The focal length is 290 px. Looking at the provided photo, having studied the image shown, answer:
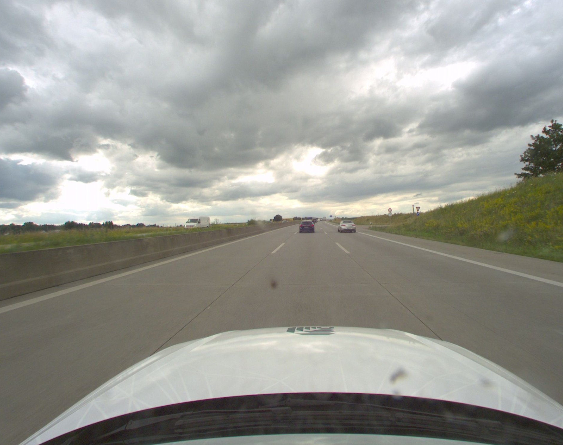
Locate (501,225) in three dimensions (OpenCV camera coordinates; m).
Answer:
(14.75, 0.22, 18.09)

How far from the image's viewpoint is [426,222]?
31976mm

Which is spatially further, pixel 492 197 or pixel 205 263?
pixel 492 197

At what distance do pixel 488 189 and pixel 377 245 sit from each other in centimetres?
2026

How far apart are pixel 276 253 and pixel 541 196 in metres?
19.3

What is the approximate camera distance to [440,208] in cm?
3202

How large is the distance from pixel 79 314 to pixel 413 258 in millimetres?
9898

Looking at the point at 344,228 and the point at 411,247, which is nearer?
the point at 411,247

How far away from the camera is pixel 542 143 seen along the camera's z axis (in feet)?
86.8

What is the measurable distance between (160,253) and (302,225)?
801 inches

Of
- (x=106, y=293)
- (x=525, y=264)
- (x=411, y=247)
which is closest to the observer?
(x=106, y=293)

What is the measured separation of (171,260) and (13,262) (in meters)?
5.49

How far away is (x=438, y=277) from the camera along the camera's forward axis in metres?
7.16

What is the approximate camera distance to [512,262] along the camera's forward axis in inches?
353

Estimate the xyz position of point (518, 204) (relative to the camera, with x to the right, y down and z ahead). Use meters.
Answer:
(18.21, -1.32, 20.54)

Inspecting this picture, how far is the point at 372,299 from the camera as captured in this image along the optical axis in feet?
17.6

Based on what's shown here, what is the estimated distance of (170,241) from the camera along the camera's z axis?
44.6 ft

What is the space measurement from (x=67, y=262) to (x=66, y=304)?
8.87ft

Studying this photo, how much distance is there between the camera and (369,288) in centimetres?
623

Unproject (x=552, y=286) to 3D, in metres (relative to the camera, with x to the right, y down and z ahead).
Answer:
(5.84, 1.37, 5.75)

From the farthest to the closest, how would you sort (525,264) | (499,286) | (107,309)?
(525,264)
(499,286)
(107,309)

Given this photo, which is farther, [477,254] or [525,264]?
[477,254]

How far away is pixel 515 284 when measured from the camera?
608 centimetres
